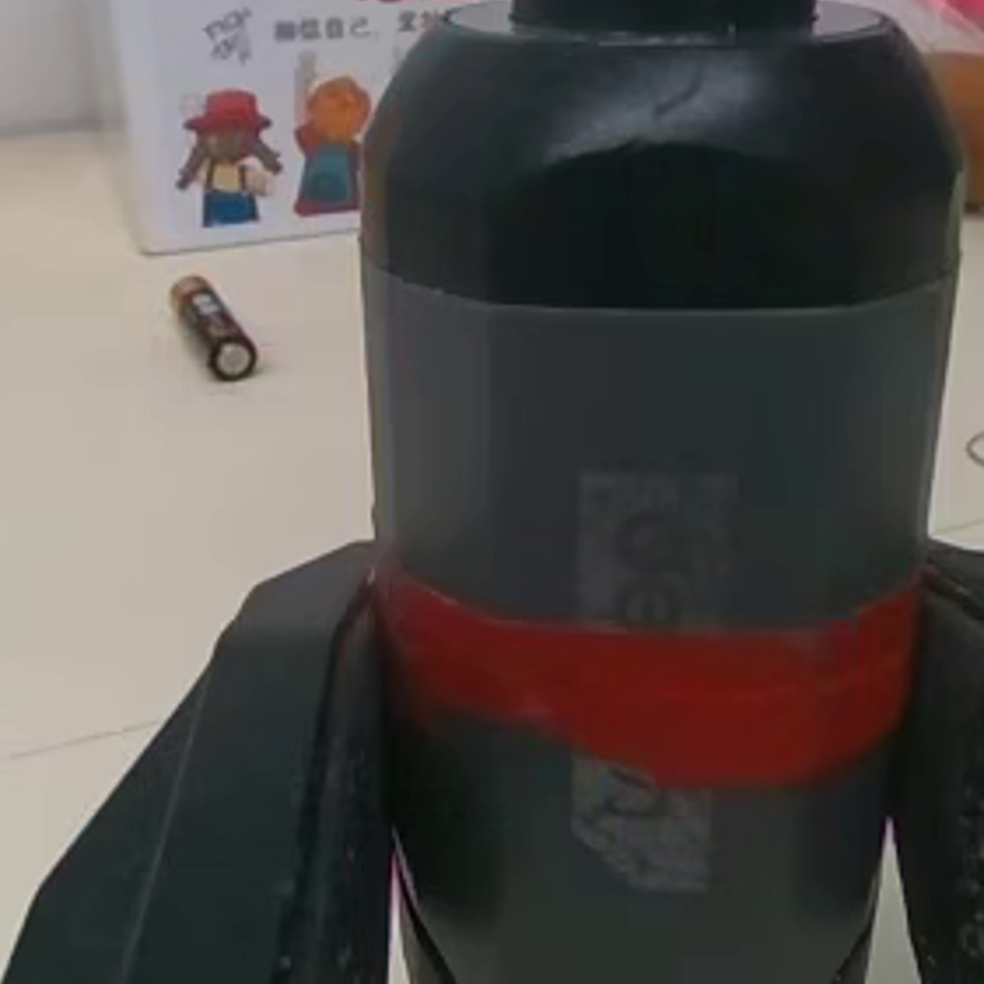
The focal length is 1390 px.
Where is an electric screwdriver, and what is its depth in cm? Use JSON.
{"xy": [656, 313], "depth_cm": 6.9}
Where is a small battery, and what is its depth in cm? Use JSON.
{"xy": [208, 330], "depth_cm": 37.6}
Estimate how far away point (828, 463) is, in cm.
7.2
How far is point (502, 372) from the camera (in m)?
0.072
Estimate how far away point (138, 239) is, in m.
0.452
